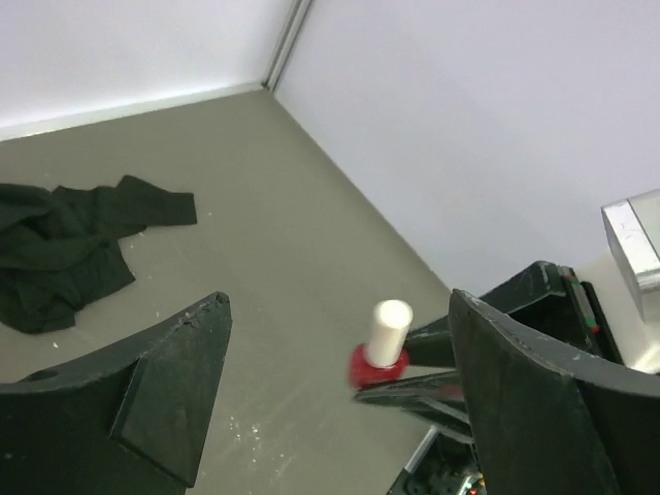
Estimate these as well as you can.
point-to-point distance the small red polish bottle seen at x=378, y=360–the black cloth seen at x=63, y=262 - 407 mm
the white cap seen at x=393, y=315 width across - 15 mm
the small red polish bottle seen at x=378, y=360 camera range - 204 mm
camera-nearest of the white cap seen at x=393, y=315 and the black cloth seen at x=63, y=262 - The white cap
